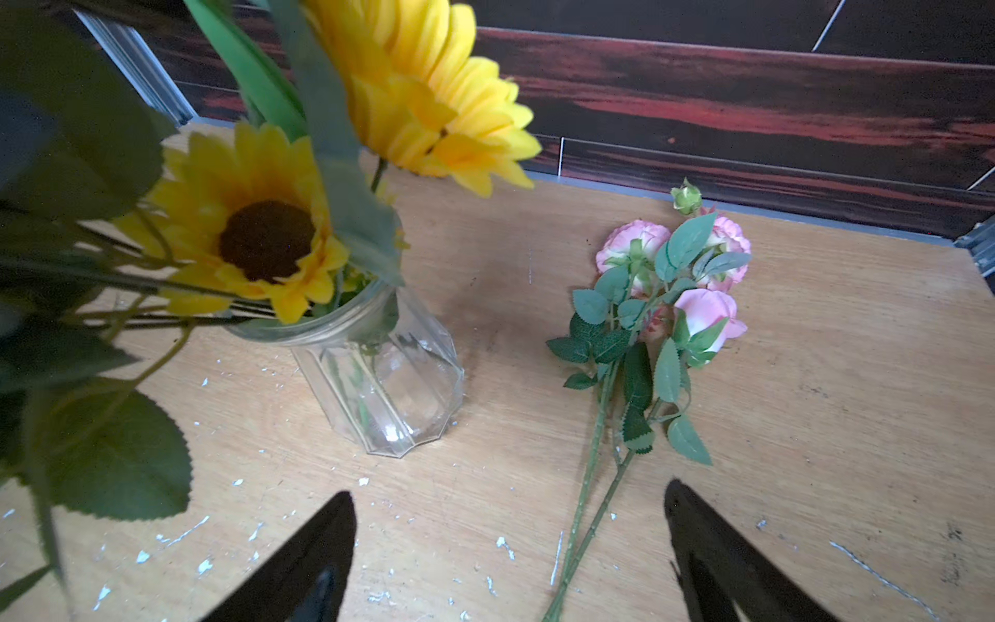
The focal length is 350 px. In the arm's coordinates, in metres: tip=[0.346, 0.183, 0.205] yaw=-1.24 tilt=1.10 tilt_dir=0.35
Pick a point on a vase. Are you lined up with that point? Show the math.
Vase: at (374, 353)
Going straight down, the gripper lands at: (511, 554)
Gap right in the image ≈ -0.084 m
Gap up in the image ≈ 0.091 m
Image right, in the arm's axes = (cos(yaw), sin(yaw)) = (cos(-1.24), sin(-1.24)) = (0.325, -0.946)
Image up, in the arm's axes = (-sin(yaw), cos(yaw)) = (0.946, 0.325)
Move = gap right × image right + gap up × image up = -0.084 × (0.325, -0.946) + 0.091 × (0.946, 0.325) = (0.059, 0.109) m
New position = tip + move = (0.346, 0.183) + (0.059, 0.109) = (0.405, 0.292) m
Length of the move = √(0.059² + 0.109²) = 0.124 m
Lined up (within 0.02 m)? 0.124 ≥ 0.02, so no
